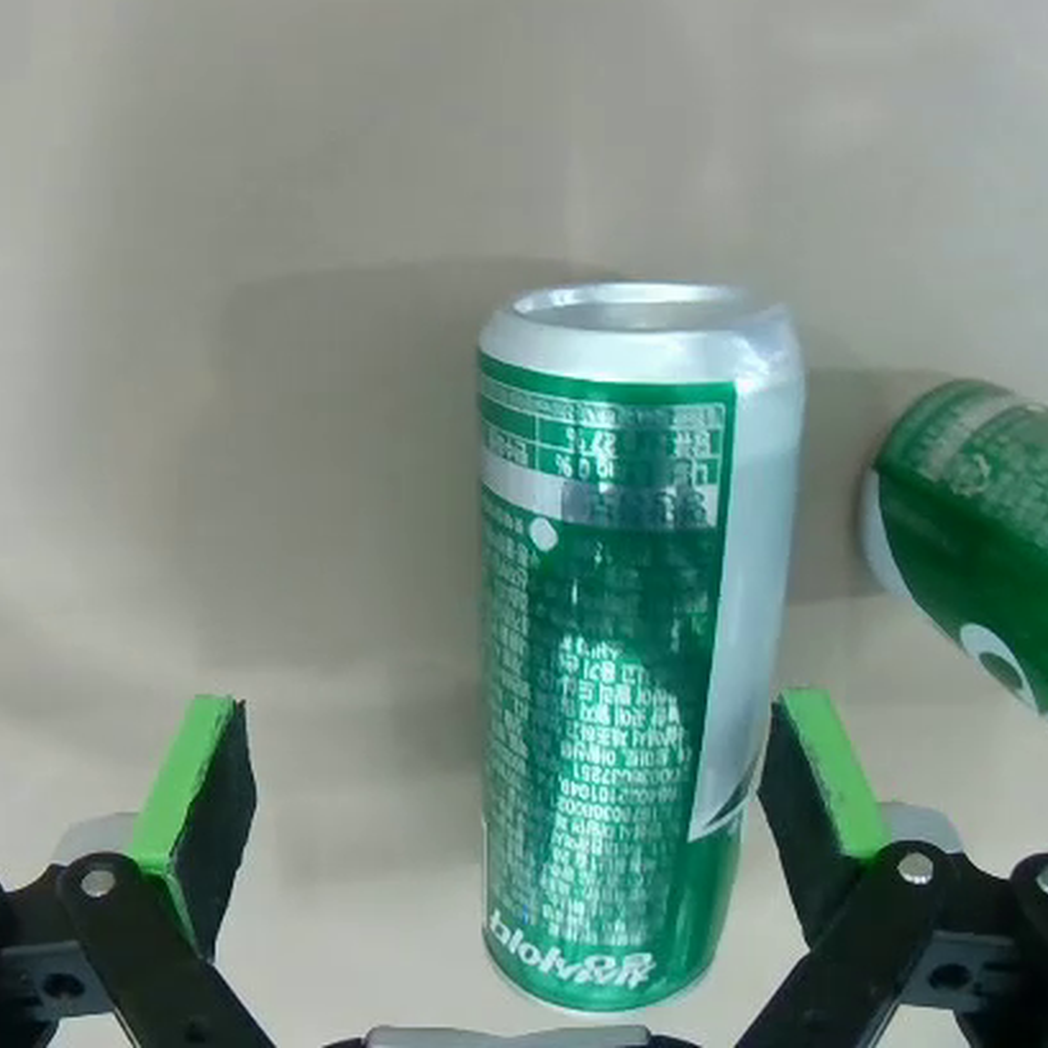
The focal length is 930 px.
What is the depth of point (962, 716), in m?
0.22
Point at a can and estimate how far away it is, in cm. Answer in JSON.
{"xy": [641, 406], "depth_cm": 12.1}
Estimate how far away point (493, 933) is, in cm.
17.2
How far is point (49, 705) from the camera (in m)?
0.17
